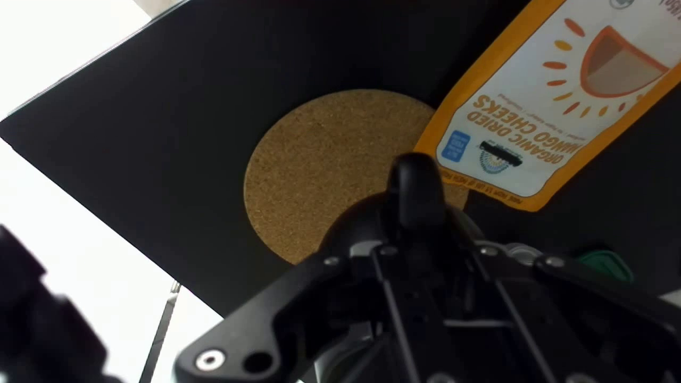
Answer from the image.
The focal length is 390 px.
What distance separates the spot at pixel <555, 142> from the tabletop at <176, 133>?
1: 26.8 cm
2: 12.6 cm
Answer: 1
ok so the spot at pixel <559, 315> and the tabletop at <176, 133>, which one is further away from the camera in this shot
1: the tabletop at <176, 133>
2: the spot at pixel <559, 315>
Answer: 1
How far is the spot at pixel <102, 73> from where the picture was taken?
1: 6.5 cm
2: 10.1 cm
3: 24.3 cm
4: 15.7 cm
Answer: 3
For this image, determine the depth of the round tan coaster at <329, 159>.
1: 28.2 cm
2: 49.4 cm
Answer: 1
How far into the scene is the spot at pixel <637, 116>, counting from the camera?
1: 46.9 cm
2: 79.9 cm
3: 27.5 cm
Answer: 3
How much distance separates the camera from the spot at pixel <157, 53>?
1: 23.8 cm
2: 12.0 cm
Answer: 1
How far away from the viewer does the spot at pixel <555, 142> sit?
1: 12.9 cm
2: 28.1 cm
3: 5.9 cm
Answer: 2
